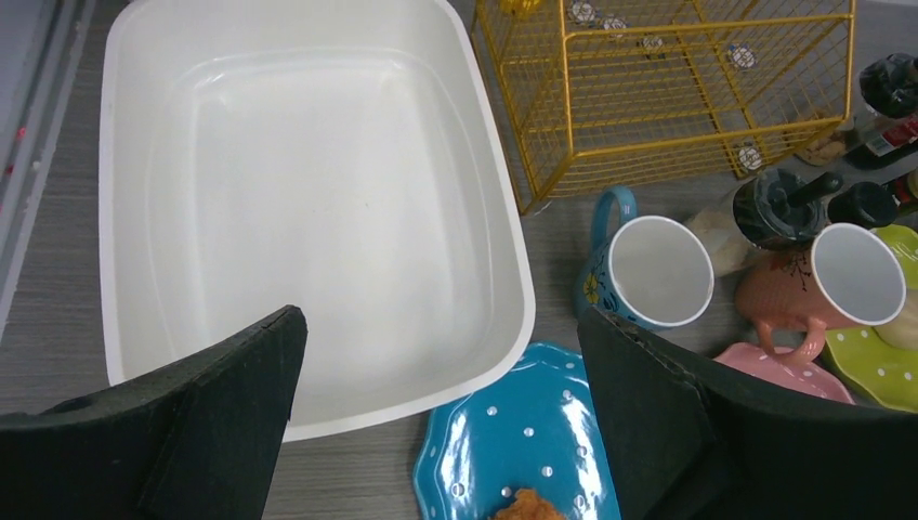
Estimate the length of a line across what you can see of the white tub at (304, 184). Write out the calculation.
Actual size ≈ 27.9 cm
Edge pixels: (100, 220), (517, 220)
Apparent size = 517 - 100 = 417 px
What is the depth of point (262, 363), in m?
0.111
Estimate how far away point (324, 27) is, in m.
0.424
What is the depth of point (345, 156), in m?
0.427
